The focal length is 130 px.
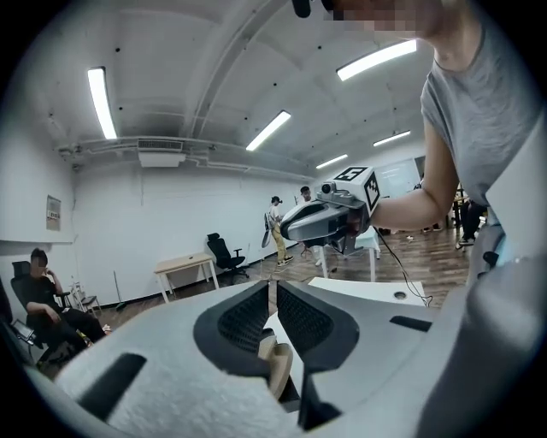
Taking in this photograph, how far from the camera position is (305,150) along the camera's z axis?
4749 mm

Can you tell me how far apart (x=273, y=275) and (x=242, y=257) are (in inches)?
33.17

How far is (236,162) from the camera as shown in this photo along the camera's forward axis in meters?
3.582

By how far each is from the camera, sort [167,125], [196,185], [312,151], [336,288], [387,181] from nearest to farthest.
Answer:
1. [336,288]
2. [167,125]
3. [196,185]
4. [387,181]
5. [312,151]

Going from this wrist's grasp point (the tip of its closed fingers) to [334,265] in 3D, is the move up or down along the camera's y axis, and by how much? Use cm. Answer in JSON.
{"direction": "down", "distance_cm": 98.3}

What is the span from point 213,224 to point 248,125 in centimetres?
265.0

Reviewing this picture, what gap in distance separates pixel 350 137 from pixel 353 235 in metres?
5.517

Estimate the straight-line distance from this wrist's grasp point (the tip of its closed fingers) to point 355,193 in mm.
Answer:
176

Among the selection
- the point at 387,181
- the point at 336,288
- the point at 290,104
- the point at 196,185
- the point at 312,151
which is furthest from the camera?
the point at 312,151

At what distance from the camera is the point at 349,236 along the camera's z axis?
20.6 centimetres

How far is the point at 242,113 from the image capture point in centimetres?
235.0

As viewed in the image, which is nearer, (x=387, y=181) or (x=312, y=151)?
(x=387, y=181)

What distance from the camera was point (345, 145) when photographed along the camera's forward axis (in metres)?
4.619

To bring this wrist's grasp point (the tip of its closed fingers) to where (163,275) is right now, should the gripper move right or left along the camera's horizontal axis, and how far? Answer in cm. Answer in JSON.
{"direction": "left", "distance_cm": 238.0}

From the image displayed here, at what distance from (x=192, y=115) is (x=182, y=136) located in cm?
66.5

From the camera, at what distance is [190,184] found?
2854 mm

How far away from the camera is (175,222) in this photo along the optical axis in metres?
2.547

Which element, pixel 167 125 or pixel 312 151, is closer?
pixel 167 125

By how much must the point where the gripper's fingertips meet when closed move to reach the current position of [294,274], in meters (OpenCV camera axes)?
(0.437, 1.166, 2.496)

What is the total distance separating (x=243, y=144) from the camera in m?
3.559

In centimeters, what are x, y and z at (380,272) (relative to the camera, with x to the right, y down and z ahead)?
(177.7, 92.1, 168.9)

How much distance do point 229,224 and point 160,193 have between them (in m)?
1.872

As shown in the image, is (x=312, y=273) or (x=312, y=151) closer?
(x=312, y=273)

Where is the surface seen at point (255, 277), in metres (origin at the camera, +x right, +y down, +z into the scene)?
(-0.409, 1.351, 2.713)

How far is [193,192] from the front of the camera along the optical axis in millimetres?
2894

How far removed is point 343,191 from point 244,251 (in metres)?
3.638

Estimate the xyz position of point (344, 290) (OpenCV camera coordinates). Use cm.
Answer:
(36.3, 37.9, 56.7)
